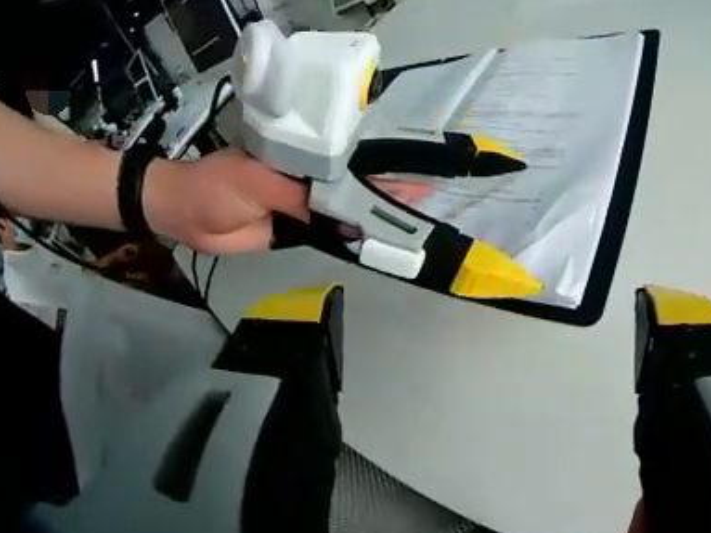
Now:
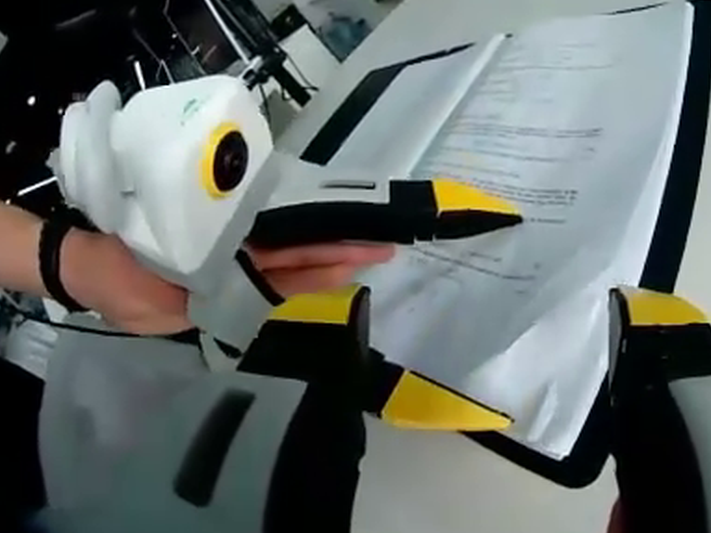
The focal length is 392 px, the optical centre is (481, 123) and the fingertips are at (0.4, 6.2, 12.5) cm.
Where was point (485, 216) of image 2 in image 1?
[504, 160]
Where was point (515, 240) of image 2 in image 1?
[522, 180]
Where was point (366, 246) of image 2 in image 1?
[416, 183]
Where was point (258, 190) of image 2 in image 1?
[362, 123]
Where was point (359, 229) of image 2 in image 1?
[420, 164]
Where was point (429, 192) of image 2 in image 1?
[469, 140]
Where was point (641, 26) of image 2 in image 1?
[604, 49]
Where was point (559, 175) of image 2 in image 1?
[550, 141]
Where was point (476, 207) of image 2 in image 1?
[500, 151]
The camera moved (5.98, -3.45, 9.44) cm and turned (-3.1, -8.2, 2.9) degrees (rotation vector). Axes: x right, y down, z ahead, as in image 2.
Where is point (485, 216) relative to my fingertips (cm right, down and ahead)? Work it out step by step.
Match in image 1: (504, 160)
Lens distortion: small
With the camera's turn undone = (504, 160) rotated by (3.1, 8.2, -2.9) degrees = (562, 137)
Parallax in y = 137 - 216 = -79 px
Pixels from centre = 137 - 123 = 14 px
Depth = (focal length * move down - pixels from centre * move ahead) / parallax = (392 * (-3.45) - 14 * 9.44) / (-79) = (-1352.4 - 132.16) / (-79) = -1484.56 / (-79) = 18.8 cm
Right of the camera = (x - centre x) * depth / focal length = (485 - 481) * 18.8 / 392 = 0.2 cm
Down from the camera = (y - centre y) * depth / focal length = (216 - 123) * 18.8 / 392 = 4.5 cm
Offset = (right, down, depth) - fingertips = (0.2, 4.5, 18.8) - (0.4, 6.2, 12.5) = (-0.2, -1.7, 6.3) cm
Between the fingers? no
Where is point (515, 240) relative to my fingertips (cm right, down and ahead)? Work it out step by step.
Match in image 1: (522, 180)
Lens distortion: small
With the camera's turn undone = (522, 180) rotated by (3.1, 8.2, -2.9) degrees = (582, 156)
Parallax in y = 156 - 240 = -84 px
Pixels from centre = 156 - 123 = 33 px
Depth = (focal length * move down - pixels from centre * move ahead) / parallax = (392 * (-3.45) - 33 * 9.44) / (-84) = (-1352.4 - 311.52) / (-84) = -1663.92 / (-84) = 19.8 cm
Right of the camera: about 1.8 cm
Down from the camera: about 6.1 cm
Offset = (right, down, depth) - fingertips = (1.8, 6.1, 19.8) - (0.4, 6.2, 12.5) = (1.4, -0.1, 7.3) cm
Between the fingers? no
